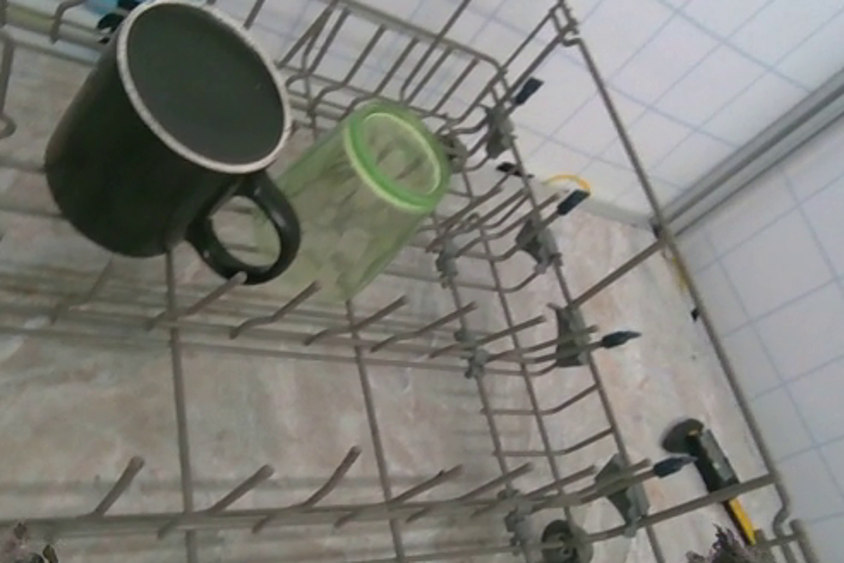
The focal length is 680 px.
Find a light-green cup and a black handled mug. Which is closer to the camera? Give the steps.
Light-green cup: at (371, 189), depth ≈ 32.8 cm
Black handled mug: at (174, 122), depth ≈ 26.8 cm
Compare the depths: 26.8 < 32.8
Answer: black handled mug
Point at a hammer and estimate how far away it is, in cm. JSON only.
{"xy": [714, 466], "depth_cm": 57.1}
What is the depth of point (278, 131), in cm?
30.0
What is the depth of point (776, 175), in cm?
72.2
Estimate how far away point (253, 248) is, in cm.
41.7
